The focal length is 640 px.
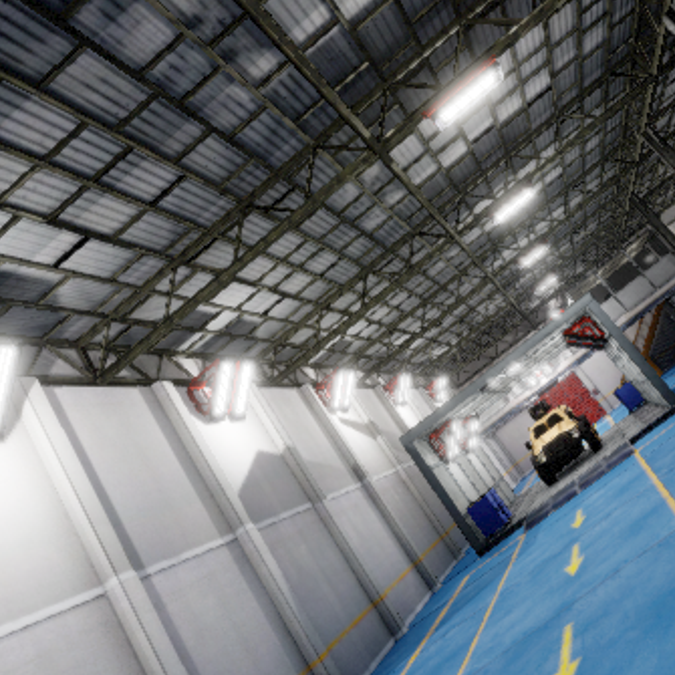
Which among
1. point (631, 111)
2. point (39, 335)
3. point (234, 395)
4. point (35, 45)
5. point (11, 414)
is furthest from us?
point (631, 111)

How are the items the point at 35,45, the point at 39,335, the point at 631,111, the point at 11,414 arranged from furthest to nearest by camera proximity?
the point at 631,111 > the point at 39,335 > the point at 11,414 > the point at 35,45

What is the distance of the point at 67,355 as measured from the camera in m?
14.2

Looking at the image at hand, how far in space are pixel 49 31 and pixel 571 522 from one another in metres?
13.5

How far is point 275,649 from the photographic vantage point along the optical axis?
1332 centimetres

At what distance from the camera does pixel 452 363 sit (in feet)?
149

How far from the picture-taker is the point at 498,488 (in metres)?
28.1

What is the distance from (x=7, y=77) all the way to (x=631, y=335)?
1761 inches

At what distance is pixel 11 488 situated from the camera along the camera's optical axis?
10908 mm

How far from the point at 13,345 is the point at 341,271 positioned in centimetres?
1024

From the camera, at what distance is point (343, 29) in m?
10.6

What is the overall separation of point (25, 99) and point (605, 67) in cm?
1566

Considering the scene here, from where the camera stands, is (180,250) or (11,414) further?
(180,250)

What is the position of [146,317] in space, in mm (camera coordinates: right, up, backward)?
(-4250, 538, -15420)

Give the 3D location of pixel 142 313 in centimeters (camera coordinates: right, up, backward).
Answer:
(-427, 62, -1516)

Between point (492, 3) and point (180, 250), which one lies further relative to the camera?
point (180, 250)

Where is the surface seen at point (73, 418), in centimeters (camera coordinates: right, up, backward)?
(-484, -144, -1305)

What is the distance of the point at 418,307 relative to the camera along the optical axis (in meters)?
27.5

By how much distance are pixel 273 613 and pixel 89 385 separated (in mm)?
5963

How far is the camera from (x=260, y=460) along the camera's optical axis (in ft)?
58.0

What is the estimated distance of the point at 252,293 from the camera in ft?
57.2

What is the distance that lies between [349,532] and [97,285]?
1012 cm

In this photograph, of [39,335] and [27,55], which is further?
[39,335]
